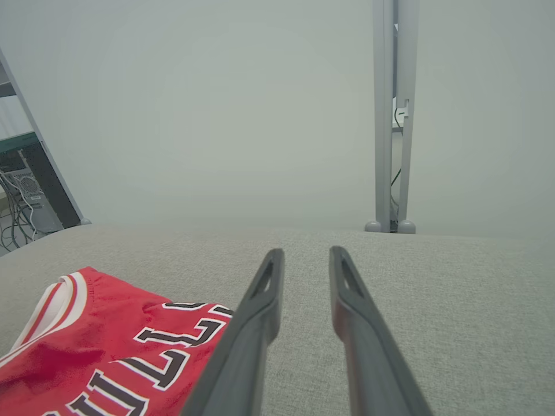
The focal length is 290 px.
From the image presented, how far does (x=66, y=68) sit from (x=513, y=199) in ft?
3.656

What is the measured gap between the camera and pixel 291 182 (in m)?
0.711

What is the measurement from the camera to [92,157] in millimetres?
897

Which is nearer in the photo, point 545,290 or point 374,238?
point 545,290

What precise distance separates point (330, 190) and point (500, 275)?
0.449 m

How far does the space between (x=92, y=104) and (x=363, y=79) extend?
2.332ft

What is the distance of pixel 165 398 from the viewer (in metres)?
0.171

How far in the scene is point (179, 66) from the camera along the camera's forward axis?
0.699 meters

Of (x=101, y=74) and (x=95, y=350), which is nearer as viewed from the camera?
(x=95, y=350)

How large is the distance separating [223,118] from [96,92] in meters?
0.366

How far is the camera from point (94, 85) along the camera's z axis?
0.795 metres

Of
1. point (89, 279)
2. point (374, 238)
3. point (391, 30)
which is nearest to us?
point (89, 279)

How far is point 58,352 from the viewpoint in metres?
0.200

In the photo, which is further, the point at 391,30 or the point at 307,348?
the point at 391,30

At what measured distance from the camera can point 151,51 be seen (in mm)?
709

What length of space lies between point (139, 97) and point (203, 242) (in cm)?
52.8

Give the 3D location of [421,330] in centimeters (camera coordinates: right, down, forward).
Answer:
(11.7, 10.0, 21.6)

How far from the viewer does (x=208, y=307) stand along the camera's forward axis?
23.0 centimetres

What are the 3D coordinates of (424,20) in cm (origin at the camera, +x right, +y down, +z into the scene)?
(26.1, -33.4, 50.1)

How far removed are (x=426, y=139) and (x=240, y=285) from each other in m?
0.479

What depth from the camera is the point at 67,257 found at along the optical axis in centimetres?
45.8

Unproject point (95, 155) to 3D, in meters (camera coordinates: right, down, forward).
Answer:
(-0.532, -0.154, 0.888)

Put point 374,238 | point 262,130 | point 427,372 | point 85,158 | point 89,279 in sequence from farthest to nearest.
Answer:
1. point 85,158
2. point 262,130
3. point 374,238
4. point 89,279
5. point 427,372
